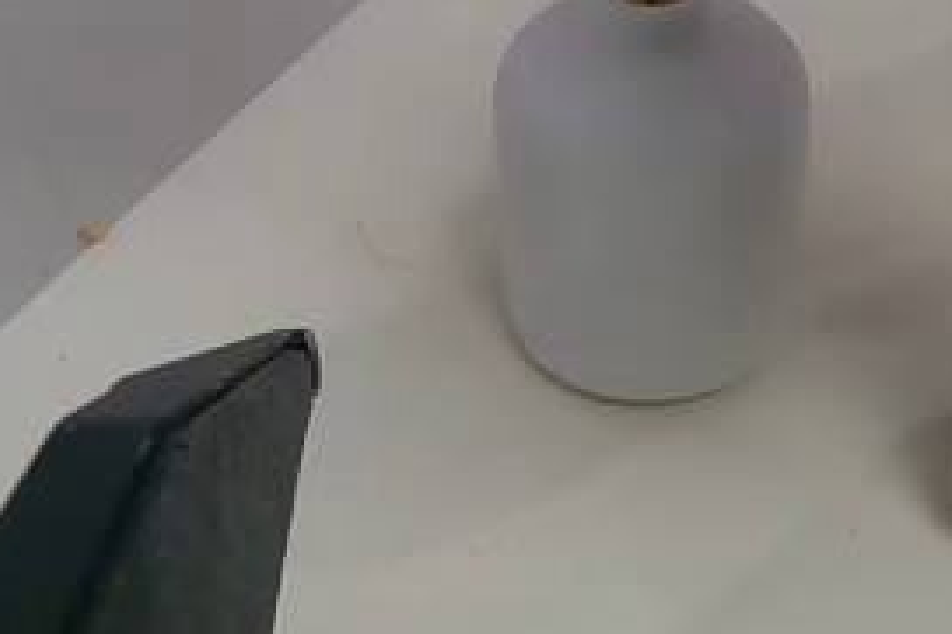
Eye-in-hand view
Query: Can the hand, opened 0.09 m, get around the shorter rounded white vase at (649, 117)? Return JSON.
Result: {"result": true}
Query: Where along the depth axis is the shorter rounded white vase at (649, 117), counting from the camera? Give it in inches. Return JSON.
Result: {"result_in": 9.8}
